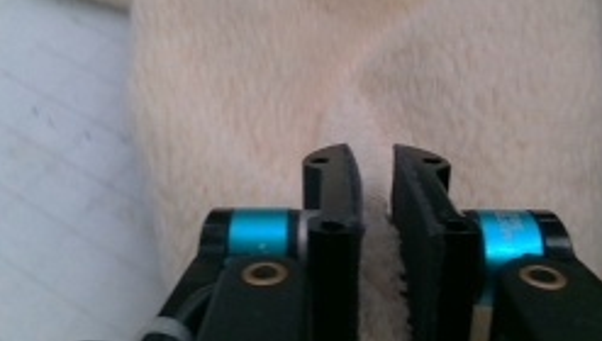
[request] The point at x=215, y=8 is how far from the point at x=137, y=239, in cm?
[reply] about 9 centimetres
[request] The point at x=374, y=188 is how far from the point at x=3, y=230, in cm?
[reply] about 13 centimetres
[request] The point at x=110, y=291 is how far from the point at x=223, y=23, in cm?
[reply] about 10 centimetres
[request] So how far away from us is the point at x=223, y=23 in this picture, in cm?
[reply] about 19 centimetres
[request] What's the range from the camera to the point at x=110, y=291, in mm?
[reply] about 173 millimetres
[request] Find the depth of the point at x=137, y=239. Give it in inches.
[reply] about 7 inches
